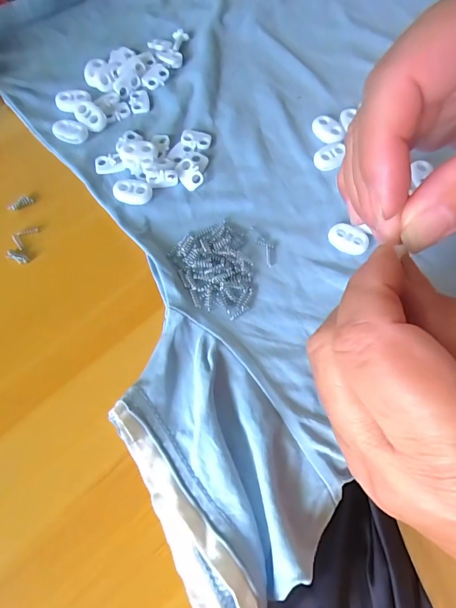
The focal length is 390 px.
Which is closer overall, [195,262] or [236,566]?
[236,566]

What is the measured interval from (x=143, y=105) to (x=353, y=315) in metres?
0.220

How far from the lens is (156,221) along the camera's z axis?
0.737 ft

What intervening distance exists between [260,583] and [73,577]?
8.1cm

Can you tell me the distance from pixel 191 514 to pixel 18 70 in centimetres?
29.9

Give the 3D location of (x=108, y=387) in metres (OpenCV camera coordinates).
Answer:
(-0.061, 0.042, 0.196)

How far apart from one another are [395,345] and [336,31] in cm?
28.1

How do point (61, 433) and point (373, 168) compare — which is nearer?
point (373, 168)

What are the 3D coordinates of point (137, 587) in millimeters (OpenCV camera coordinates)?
(-39, 121, 166)

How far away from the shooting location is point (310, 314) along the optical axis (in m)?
0.205

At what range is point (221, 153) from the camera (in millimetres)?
241

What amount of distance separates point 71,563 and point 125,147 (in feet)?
0.710

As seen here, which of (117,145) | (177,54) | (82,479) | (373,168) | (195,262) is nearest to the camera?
(373,168)

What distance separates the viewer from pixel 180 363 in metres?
0.197

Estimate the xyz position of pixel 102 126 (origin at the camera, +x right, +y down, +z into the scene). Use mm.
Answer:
(-80, -114, 247)

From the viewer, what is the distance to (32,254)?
0.219m

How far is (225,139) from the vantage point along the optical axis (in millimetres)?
247

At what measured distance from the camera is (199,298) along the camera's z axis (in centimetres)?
20.7

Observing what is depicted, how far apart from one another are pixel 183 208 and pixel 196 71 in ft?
0.362

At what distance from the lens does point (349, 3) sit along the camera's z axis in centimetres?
29.4

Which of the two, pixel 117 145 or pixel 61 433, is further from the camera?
pixel 117 145

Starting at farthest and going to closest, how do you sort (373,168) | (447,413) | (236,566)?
1. (236,566)
2. (373,168)
3. (447,413)

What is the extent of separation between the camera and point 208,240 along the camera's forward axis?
0.217m
